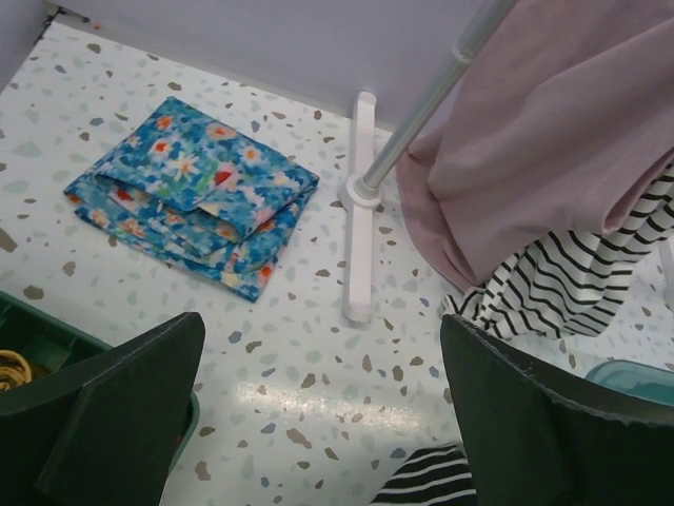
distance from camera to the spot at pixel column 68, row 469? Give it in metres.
0.075 m.
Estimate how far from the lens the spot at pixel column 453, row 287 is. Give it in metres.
0.574 m.
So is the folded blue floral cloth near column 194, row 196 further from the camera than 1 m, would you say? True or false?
False.
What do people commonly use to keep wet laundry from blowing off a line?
Clothespins
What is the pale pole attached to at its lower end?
A white bar-shaped foot on the floor
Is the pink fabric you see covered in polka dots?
No, the pink fabric is plain, without polka dots.
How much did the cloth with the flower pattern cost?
I can't tell its price from the photo.
